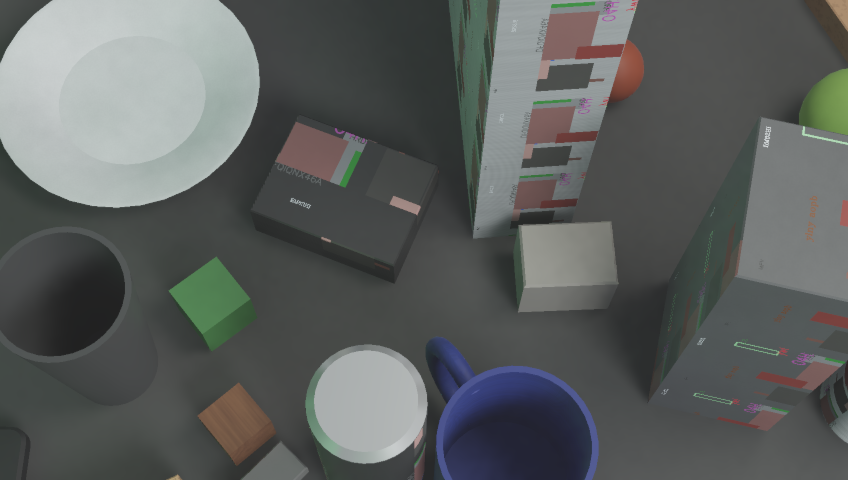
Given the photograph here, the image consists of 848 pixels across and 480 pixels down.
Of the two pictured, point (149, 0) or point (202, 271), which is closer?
point (202, 271)

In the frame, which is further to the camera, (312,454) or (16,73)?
(16,73)

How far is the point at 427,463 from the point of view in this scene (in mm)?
648

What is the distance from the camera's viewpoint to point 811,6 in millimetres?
755

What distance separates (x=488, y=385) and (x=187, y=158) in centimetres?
24.0

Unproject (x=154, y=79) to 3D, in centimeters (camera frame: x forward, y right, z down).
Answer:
(73.2, -16.3, -9.7)

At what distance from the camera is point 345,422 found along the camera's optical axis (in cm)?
52.0

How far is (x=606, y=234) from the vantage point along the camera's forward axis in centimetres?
65.4

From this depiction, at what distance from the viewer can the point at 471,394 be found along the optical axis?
1.891ft

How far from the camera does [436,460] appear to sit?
0.56 meters

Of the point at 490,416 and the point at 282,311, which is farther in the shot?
the point at 282,311

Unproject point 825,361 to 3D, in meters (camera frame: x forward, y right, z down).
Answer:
(0.541, 0.179, 0.054)

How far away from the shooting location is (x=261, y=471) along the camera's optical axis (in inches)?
24.96

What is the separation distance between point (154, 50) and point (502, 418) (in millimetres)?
309

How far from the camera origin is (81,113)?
2.371ft

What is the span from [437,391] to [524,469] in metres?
0.06

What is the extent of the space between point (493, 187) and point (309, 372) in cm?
14.5

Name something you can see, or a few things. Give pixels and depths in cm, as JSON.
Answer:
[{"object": "cube", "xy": [237, 424], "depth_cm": 62.8}, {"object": "block", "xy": [213, 303], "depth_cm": 64.8}]
